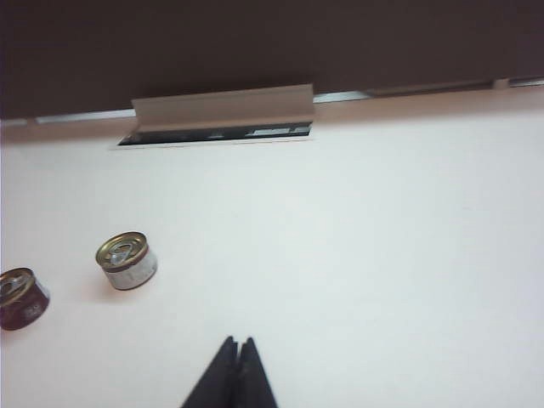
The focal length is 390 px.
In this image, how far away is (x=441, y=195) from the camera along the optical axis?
0.465 m

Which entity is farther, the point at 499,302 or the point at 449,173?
the point at 449,173

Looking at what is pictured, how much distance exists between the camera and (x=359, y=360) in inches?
12.25

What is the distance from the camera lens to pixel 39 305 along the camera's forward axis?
408 millimetres

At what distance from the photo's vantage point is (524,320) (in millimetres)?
316

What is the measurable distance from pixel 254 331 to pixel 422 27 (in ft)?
1.806

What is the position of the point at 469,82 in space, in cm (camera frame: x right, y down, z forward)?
(33.4, -20.9, 67.3)

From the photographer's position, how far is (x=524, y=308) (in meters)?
0.325

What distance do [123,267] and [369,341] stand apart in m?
0.252

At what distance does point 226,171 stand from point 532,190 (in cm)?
40.5

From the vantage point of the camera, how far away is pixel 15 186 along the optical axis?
2.222 feet

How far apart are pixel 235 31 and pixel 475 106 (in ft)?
1.411

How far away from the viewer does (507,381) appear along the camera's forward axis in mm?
280

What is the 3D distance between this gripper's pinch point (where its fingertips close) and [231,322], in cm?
27.8

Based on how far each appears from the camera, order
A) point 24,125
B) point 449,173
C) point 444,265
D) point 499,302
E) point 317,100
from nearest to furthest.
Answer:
point 499,302 < point 444,265 < point 449,173 < point 317,100 < point 24,125

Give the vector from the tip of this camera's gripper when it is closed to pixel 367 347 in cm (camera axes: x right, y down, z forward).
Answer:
(8.4, 8.2, 22.4)

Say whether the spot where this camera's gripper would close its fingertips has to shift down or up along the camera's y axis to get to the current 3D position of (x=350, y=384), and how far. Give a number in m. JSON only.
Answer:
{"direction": "down", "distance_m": 0.102}

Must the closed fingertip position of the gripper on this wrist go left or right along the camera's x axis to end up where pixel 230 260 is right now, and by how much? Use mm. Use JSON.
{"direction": "left", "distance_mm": 43}

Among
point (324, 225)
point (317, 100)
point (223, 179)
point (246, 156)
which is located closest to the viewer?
point (324, 225)

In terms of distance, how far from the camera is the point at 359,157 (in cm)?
56.9

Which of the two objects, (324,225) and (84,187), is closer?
(324,225)

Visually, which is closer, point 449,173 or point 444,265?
point 444,265

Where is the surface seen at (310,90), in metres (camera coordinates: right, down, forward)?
(0.062, -0.205, 0.707)

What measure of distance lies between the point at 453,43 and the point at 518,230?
0.377m

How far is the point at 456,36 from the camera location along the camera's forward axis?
62.9 cm

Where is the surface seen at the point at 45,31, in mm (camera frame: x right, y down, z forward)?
(-457, -338, 765)

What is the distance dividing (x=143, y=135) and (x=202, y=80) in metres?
0.162
